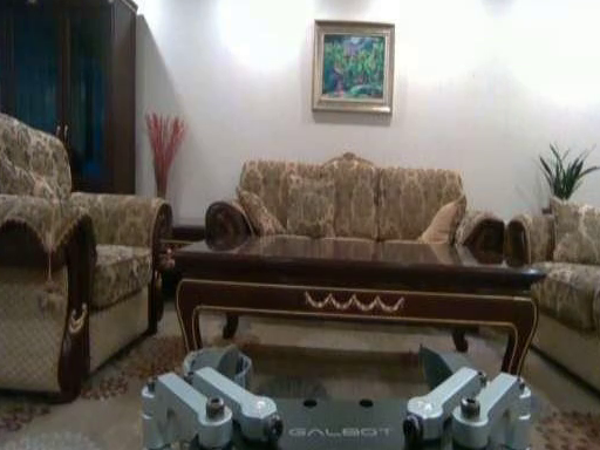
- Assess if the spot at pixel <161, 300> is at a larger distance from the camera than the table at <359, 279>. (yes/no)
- Yes
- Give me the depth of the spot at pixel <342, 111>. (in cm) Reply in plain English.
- The camera sees the spot at pixel <342, 111> at a depth of 362.1 centimetres.
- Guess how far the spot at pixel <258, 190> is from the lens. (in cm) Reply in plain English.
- The spot at pixel <258, 190> has a depth from the camera of 340.0 centimetres.
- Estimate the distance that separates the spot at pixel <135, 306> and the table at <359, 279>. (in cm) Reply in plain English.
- The 3D distance between the spot at pixel <135, 306> and the table at <359, 279> comes to 130.9 centimetres.
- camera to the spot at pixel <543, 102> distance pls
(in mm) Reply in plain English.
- The spot at pixel <543, 102> has a depth from the camera of 3445 millimetres.
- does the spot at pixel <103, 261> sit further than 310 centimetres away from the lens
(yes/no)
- No
